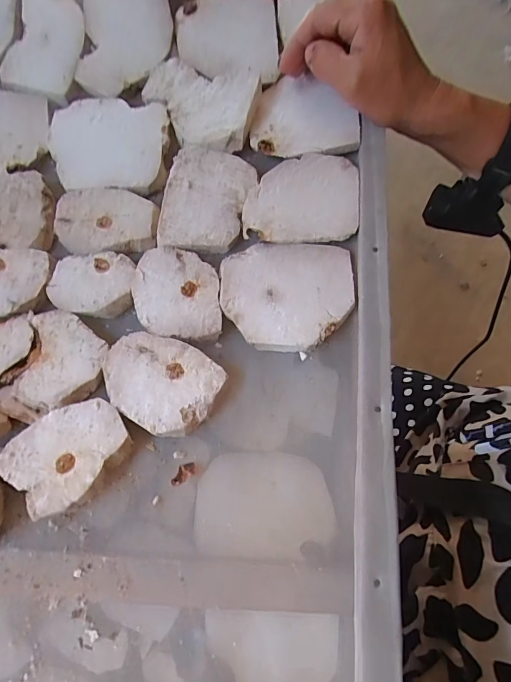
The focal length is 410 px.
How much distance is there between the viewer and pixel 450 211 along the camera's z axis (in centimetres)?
36.8

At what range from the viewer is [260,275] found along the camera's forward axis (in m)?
0.304

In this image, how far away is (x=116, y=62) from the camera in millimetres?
375

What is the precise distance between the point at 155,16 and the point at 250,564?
0.450 metres

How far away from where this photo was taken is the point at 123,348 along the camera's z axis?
28.3cm

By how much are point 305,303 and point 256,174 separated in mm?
121

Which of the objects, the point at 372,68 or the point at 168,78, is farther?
the point at 168,78

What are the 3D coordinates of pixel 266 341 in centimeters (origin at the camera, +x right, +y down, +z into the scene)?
(0.8, 0.1, 27.9)

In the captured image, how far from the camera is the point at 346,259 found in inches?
11.98

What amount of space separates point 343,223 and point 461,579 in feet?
0.999

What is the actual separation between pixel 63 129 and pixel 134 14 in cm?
11.8

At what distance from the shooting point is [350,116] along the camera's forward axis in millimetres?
339

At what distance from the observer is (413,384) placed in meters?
0.539

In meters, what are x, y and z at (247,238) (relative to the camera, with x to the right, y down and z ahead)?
(-0.006, -0.075, 0.314)

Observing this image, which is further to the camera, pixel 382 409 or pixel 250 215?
pixel 250 215

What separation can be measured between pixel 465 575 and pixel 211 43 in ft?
1.663

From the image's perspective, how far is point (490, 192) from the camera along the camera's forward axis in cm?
35.5

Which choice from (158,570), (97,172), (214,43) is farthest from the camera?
(214,43)

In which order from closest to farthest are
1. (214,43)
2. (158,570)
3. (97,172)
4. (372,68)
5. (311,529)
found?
(158,570), (311,529), (372,68), (97,172), (214,43)

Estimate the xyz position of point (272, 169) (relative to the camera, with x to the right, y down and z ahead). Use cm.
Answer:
(1.4, -13.2, 33.2)

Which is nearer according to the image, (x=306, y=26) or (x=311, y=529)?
(x=311, y=529)

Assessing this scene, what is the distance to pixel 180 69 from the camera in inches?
14.62

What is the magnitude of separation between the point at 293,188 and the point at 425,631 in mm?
384
